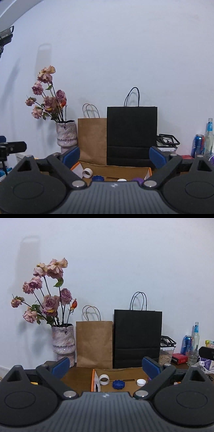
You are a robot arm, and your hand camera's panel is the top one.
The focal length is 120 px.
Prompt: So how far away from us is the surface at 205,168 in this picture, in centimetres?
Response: 5.8

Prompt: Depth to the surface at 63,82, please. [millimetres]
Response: 837

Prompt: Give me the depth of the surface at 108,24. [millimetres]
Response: 730

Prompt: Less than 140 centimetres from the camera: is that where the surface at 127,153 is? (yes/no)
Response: Yes

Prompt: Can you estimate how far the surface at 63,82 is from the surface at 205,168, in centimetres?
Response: 89.6

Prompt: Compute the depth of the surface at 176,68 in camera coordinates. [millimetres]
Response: 605

